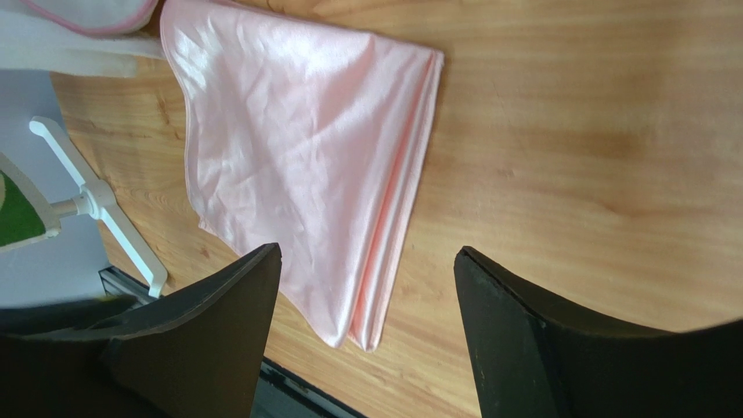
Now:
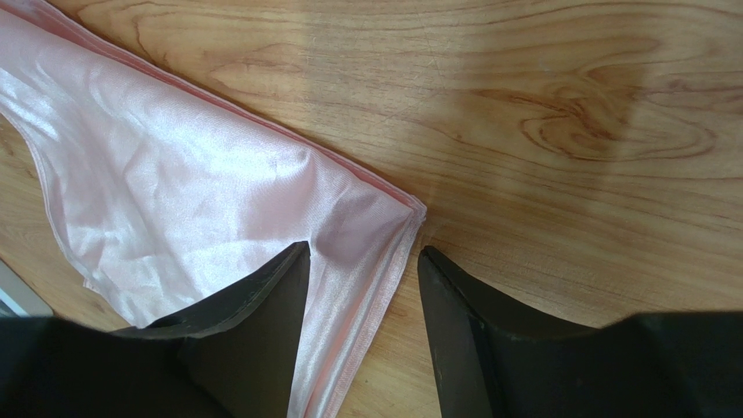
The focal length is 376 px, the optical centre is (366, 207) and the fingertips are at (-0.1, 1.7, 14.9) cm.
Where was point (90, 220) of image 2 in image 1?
[214, 153]
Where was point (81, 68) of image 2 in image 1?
[234, 13]
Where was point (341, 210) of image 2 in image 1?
[389, 72]
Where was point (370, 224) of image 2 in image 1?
[406, 79]
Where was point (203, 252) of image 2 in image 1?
[293, 151]
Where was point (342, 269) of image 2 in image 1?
[387, 131]
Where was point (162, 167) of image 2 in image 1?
[271, 87]
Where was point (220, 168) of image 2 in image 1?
[311, 71]
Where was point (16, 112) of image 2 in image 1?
[184, 70]
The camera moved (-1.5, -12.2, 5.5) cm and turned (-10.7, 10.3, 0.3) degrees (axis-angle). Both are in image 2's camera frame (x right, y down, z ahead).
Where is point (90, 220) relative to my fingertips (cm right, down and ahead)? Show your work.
Match in image 1: (214, 153)
Lens distortion: small
With the camera's turn undone = (214, 153) rotated by (10.7, -10.3, -0.3) degrees = (117, 70)
Shift in y = 70 - 220 = -150 px
Pixels from centre = 70 - 207 = -137 px
Depth = (focal length * move down - pixels from centre * move ahead) / shift = (376 * (-12.2) - (-137) * 5.5) / (-150) = (-4587.2 - (-753.5)) / (-150) = -3833.7 / (-150) = 25.6 cm
Right of the camera: about -19.1 cm
Down from the camera: about 0.9 cm
Offset = (right, down, depth) - fingertips = (-19.1, 0.9, 25.6) - (-0.1, 1.7, 14.9) = (-19.0, -0.8, 10.7) cm
If I closed now, would that point be between the fingertips? no
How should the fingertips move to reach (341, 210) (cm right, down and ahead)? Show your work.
Match in image 1: (389, 72)
Lens distortion: small
With the camera's turn undone = (389, 72) rotated by (10.7, -10.3, -0.3) degrees = (319, -15)
Shift in y = -15 - 210 = -225 px
Pixels from centre = -15 - 207 = -222 px
Depth = (focal length * move down - pixels from centre * move ahead) / shift = (376 * (-12.2) - (-222) * 5.5) / (-225) = (-4587.2 - (-1221)) / (-225) = -3366.2 / (-225) = 15.0 cm
Right of the camera = (x - centre x) * depth / focal length = (341 - 366) * 15.0 / 376 = -1.0 cm
Down from the camera = (y - centre y) * depth / focal length = (210 - 207) * 15.0 / 376 = 0.1 cm
Offset = (right, down, depth) - fingertips = (-1.0, 0.1, 15.0) - (-0.1, 1.7, 14.9) = (-0.9, -1.6, 0.1) cm
If I closed now, would that point be between the fingertips? maybe
